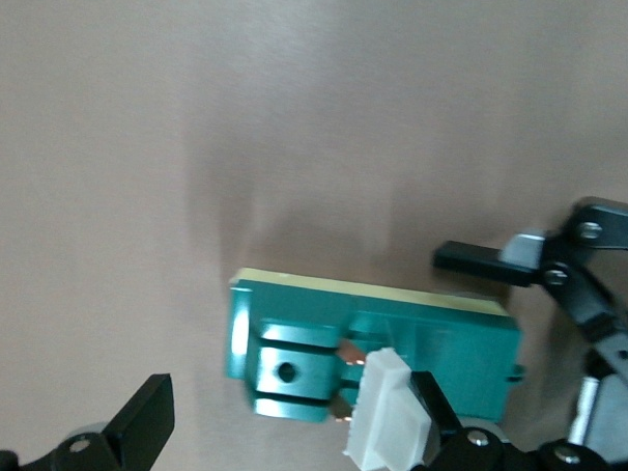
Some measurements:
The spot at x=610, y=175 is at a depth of 16.9 cm.
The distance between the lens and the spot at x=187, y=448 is 21.4 cm.
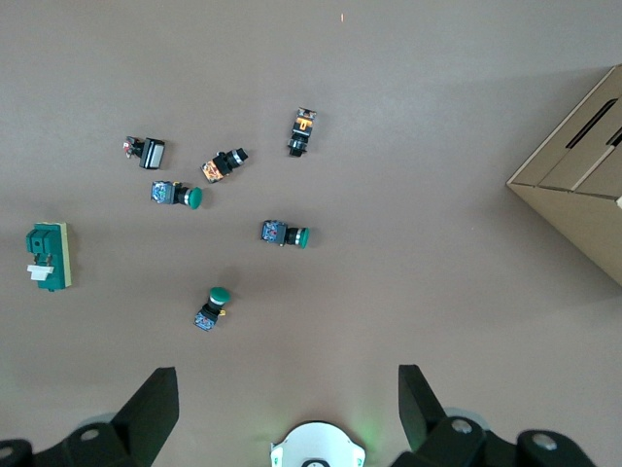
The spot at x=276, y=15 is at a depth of 59.9 cm.
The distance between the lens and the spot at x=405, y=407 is 14.2 cm.
